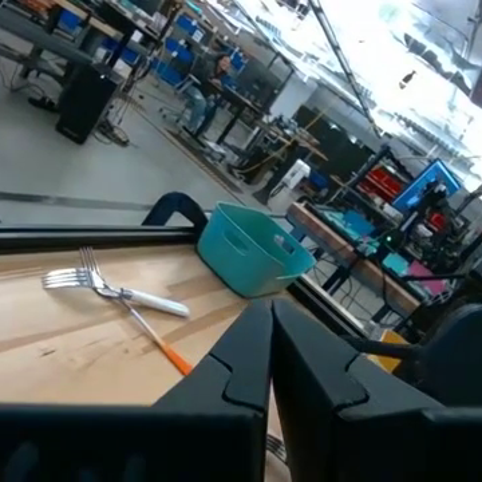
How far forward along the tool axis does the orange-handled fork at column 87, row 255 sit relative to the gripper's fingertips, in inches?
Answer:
Approximately 13.1 inches.
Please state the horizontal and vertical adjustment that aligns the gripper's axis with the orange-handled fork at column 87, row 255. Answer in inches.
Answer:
Left: 6.6 inches / down: 4.4 inches.
